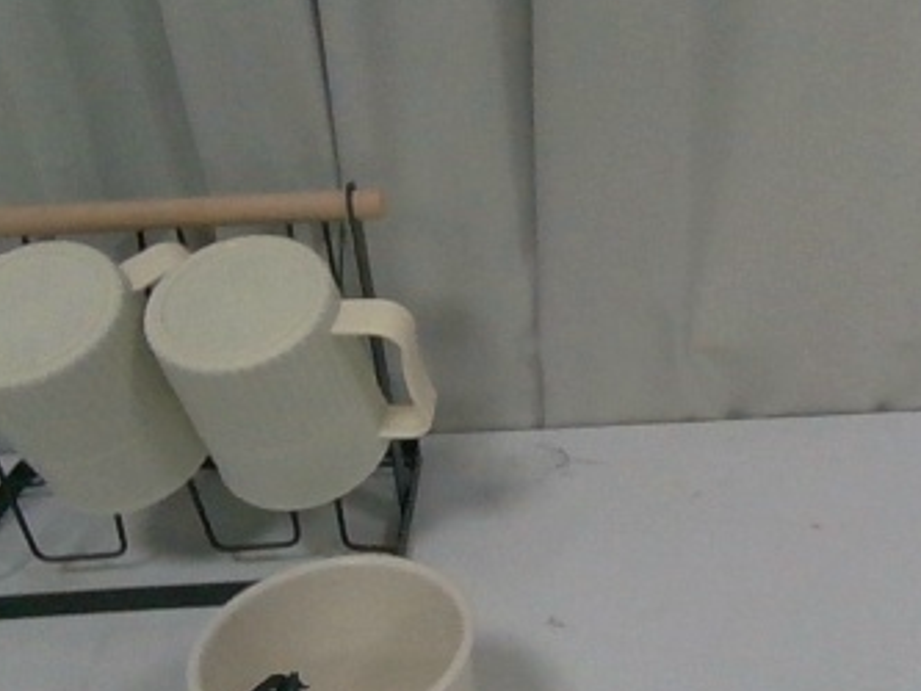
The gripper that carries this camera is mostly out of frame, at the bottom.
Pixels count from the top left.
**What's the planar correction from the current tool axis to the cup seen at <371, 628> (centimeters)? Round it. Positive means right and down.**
(-10, 21)

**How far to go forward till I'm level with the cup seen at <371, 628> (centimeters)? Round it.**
25

